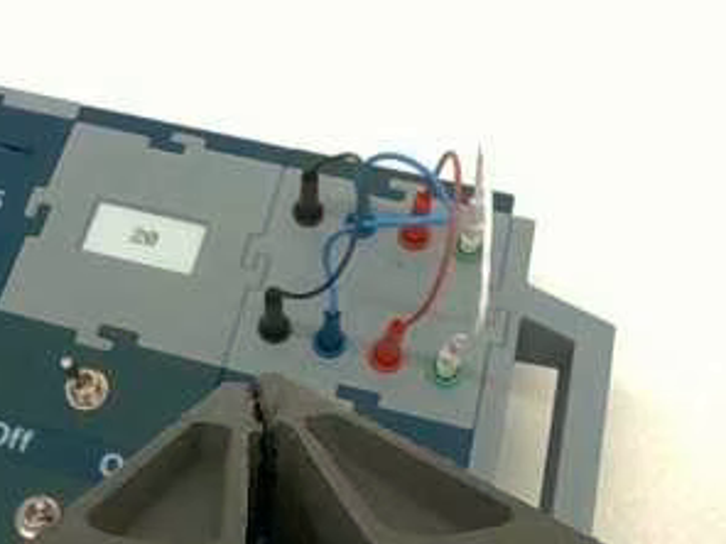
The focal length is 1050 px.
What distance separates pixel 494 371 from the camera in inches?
16.58

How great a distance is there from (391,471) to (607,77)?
53.0 cm

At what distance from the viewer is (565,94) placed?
1.951 ft

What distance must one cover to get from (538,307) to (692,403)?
0.123 meters

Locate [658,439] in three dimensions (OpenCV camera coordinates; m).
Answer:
(0.132, 0.076, 0.506)

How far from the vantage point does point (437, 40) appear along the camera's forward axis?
0.606 metres

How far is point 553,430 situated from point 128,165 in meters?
0.209

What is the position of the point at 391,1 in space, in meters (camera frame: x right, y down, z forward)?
(0.015, -0.160, 0.619)

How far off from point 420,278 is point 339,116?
169 mm

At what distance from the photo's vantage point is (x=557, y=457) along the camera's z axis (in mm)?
410

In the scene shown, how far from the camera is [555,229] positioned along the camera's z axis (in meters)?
0.554

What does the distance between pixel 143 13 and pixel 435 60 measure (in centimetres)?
17.2

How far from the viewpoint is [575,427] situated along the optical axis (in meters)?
0.412

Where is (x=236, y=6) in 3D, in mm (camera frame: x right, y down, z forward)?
(-76, -158, 609)

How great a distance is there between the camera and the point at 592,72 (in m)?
0.603

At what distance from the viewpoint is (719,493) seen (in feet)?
1.632

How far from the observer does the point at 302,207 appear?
443 millimetres
